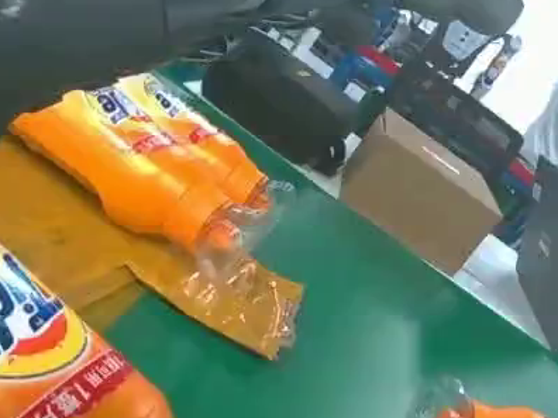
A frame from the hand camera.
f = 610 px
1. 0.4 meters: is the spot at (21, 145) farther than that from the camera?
yes
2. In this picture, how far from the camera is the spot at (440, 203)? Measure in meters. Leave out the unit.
0.811
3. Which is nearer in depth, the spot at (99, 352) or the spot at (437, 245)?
spot at (99, 352)
